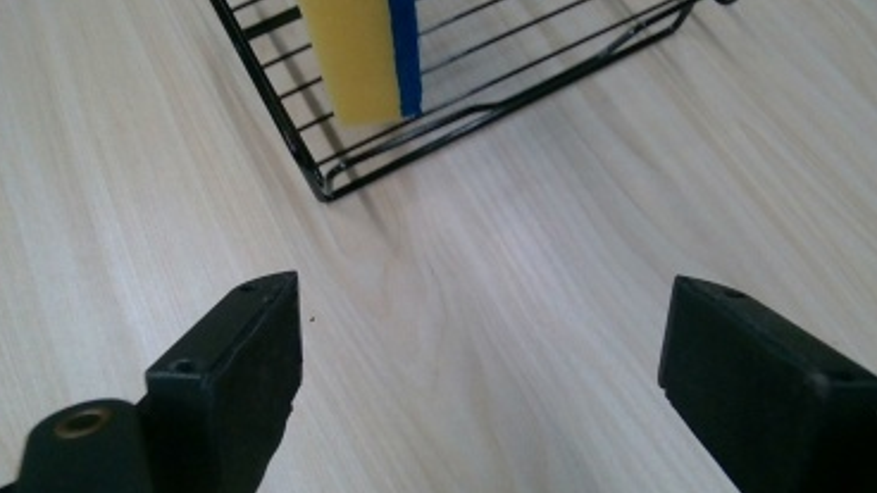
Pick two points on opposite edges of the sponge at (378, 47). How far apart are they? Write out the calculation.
Real size ~ 3.2 cm
Edges: (315, 52), (415, 45)
Size in the image = sqrt((415 - 315)**2 + (52 - 45)**2) = 100 px
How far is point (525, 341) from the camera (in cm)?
21.5
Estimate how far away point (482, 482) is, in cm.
19.7
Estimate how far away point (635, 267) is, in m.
0.22
